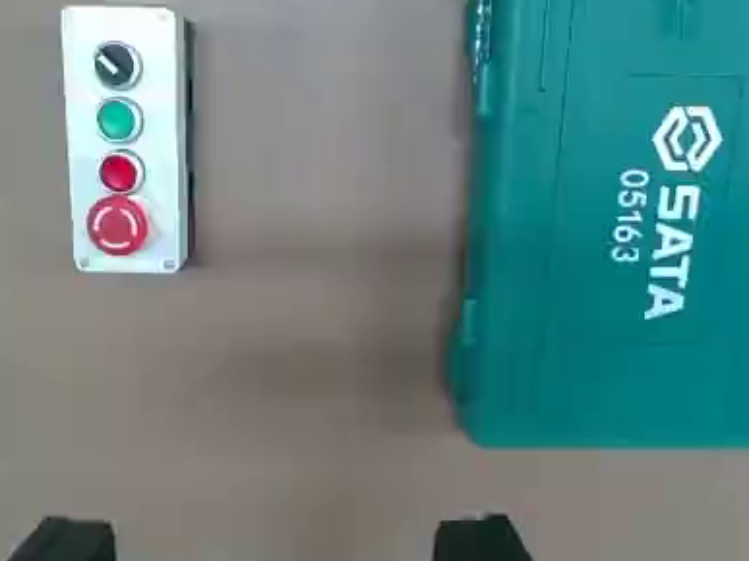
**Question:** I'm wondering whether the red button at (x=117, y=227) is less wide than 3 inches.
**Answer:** Yes.

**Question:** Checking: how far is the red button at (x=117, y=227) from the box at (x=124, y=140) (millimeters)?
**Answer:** 56

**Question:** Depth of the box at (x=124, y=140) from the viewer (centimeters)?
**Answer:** 47.6

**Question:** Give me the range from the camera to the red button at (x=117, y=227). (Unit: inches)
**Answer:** 18.9

